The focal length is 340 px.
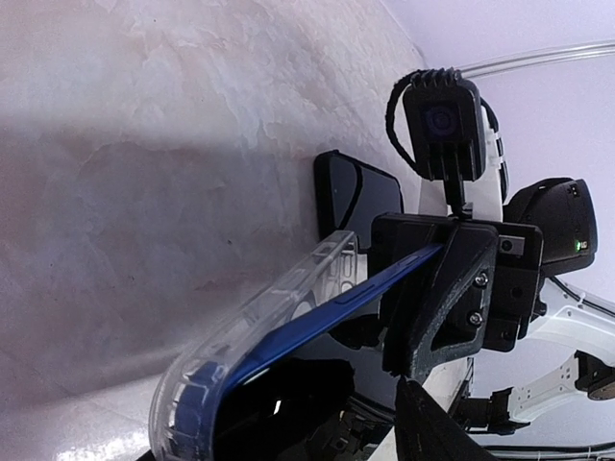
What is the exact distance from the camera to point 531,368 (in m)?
0.677

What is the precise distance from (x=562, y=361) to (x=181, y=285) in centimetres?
89.4

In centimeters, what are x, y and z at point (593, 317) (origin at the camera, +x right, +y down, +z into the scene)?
(29.0, 8.8, 25.2)

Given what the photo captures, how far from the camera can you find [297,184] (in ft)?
0.724

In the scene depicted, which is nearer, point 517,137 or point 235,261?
point 235,261

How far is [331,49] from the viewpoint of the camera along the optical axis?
28.6 cm

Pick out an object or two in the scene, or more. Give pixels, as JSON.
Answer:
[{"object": "clear case", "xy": [279, 300]}]

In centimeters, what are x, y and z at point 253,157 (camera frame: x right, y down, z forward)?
(-3.1, -4.2, 18.8)

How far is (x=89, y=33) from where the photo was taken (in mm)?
107

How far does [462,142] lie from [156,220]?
141mm

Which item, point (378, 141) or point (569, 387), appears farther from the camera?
point (569, 387)

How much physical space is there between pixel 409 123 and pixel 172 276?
12.9cm

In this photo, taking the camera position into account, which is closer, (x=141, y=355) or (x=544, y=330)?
(x=141, y=355)

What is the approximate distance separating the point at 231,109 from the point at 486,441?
99.0 centimetres

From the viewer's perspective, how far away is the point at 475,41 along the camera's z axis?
0.631 metres

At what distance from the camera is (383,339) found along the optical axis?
0.379 feet

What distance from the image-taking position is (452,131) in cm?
14.2

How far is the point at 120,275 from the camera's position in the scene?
0.387 ft
